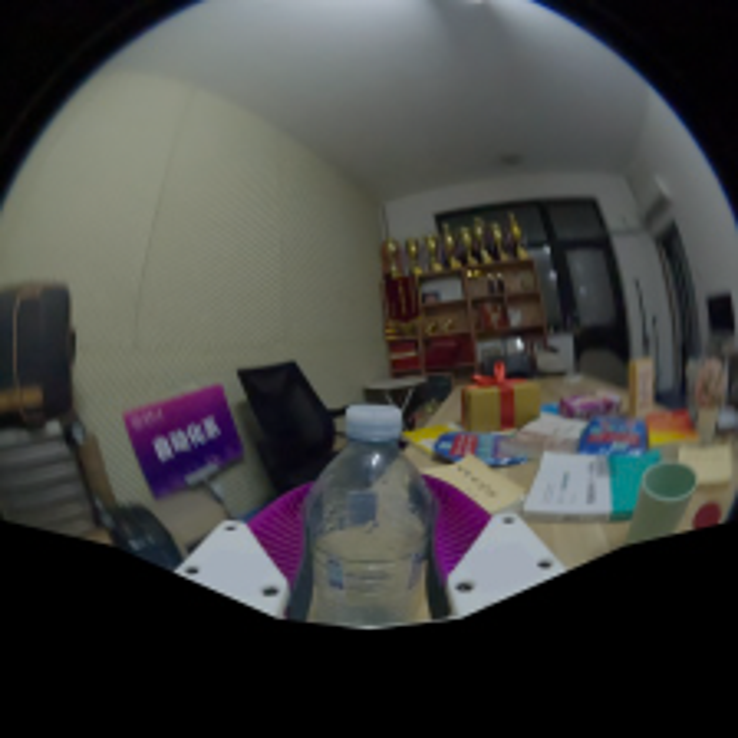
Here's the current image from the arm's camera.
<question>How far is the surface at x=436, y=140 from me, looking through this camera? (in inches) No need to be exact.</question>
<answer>I'd say 87 inches.</answer>
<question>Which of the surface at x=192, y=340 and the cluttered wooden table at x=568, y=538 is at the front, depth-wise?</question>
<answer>It's the cluttered wooden table at x=568, y=538.</answer>
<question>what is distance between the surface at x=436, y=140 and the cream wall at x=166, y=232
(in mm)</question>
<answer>I'd say 2657 millimetres.</answer>
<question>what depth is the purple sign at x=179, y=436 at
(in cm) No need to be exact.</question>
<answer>Estimated at 119 centimetres.</answer>
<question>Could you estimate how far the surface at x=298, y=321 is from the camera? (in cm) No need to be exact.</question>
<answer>I'd estimate 214 centimetres.</answer>
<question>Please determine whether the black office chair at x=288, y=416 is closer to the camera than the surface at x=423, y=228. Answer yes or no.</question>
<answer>Yes.</answer>
